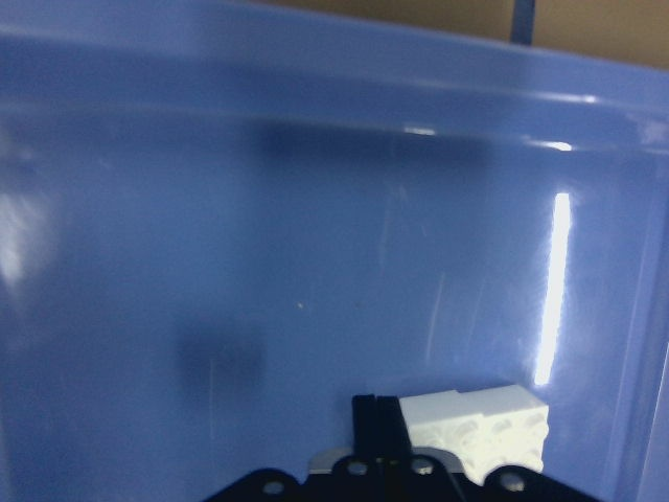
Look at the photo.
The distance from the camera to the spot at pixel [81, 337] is 140mm.
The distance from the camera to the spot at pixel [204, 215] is 144mm.
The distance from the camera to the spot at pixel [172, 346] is 150mm.
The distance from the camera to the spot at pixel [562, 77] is 172mm.
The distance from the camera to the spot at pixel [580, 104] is 181mm.
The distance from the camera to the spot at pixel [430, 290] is 179mm.
